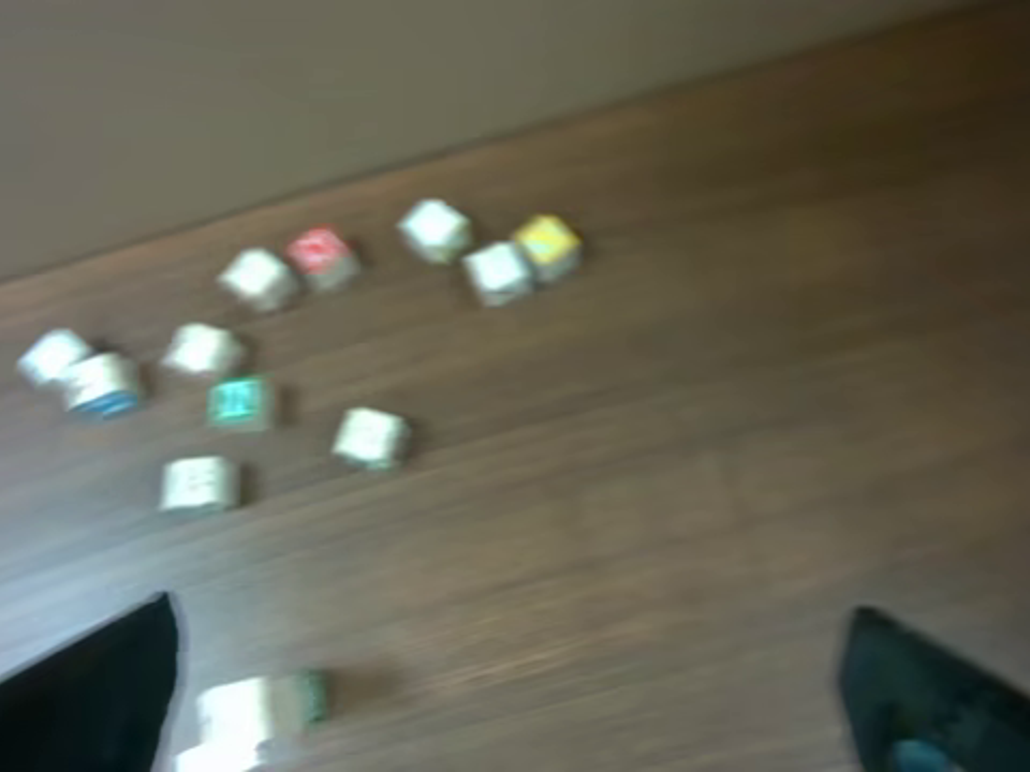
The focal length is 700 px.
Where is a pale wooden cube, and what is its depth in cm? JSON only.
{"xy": [436, 228], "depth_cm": 50.2}
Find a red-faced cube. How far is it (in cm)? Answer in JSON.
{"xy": [322, 256], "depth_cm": 50.1}
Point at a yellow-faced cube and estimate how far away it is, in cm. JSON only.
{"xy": [546, 236], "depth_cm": 49.3}
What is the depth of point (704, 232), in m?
0.523
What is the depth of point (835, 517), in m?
0.445
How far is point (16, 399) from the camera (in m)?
0.511
